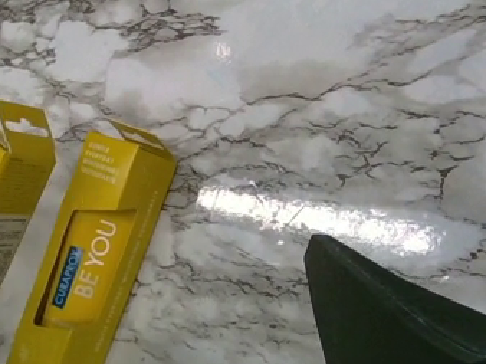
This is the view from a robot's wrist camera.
Along where the gripper points, the separation between its tips and the yellow toothpaste at pixel column 98, row 233 is 8.4 centimetres.
The horizontal offset in the image from the tool tip to the yellow toothpaste at pixel column 98, row 233 is 2.9 centimetres left.
